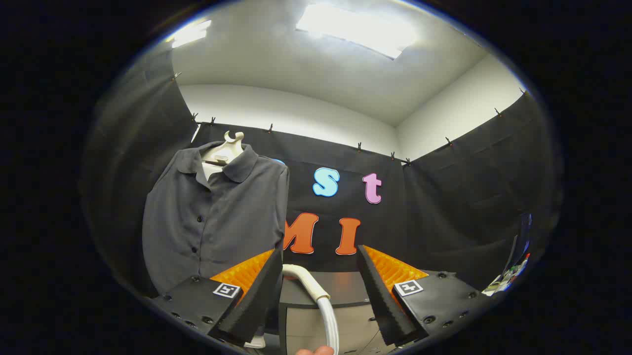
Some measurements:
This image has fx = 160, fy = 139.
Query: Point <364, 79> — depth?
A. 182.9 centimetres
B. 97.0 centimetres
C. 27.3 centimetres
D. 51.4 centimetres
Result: A
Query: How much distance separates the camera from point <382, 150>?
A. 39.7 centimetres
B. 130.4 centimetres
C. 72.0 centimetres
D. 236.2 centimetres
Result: D
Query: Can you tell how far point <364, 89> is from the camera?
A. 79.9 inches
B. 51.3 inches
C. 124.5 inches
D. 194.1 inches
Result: A
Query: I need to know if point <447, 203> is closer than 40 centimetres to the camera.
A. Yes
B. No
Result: B
